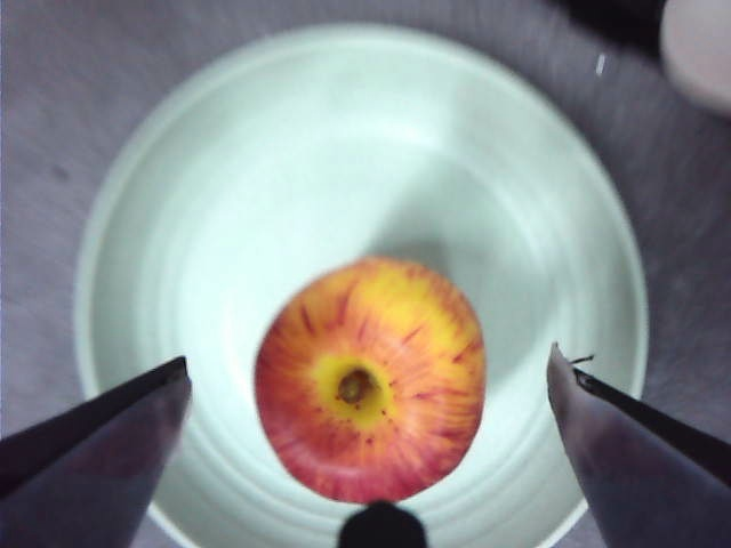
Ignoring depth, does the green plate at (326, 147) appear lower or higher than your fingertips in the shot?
higher

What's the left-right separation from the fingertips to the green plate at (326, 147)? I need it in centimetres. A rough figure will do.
2 to the left

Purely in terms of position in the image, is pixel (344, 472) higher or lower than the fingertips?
lower

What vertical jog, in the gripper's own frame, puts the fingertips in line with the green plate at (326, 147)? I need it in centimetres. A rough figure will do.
5 up

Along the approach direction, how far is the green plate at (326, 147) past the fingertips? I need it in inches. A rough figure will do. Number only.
3

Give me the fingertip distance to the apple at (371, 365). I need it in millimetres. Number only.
6

